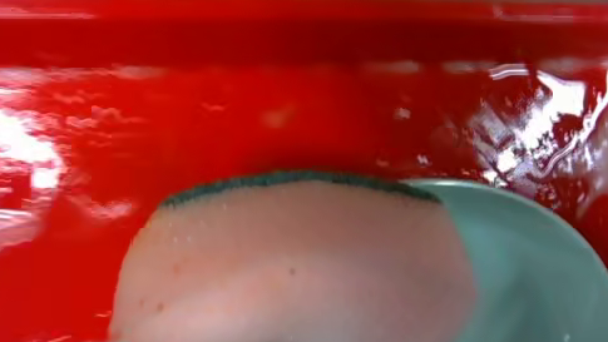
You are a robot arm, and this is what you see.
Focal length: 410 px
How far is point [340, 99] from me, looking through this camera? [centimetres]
12.0 cm
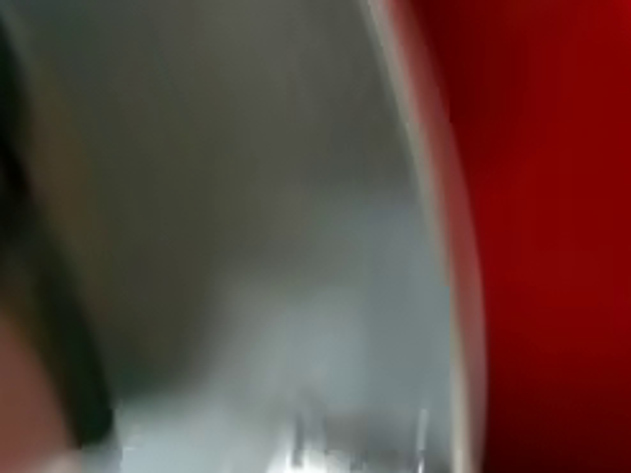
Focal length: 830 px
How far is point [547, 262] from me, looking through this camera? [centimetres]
8.4 cm
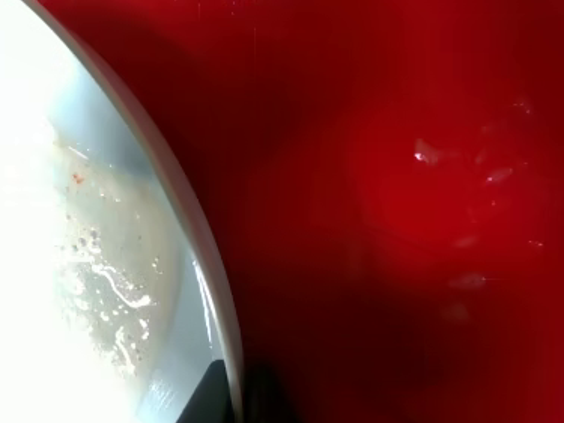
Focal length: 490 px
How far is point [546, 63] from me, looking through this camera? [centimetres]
6.5 cm
